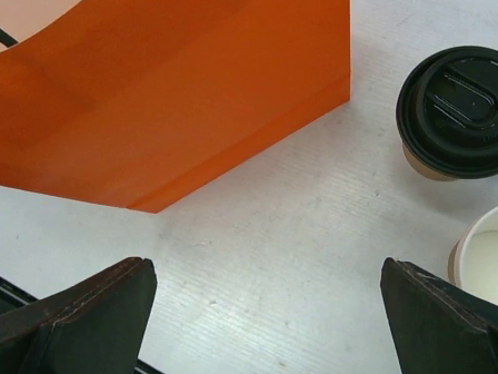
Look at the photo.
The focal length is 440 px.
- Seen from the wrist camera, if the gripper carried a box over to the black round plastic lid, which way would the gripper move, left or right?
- right
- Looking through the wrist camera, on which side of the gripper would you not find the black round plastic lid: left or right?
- left
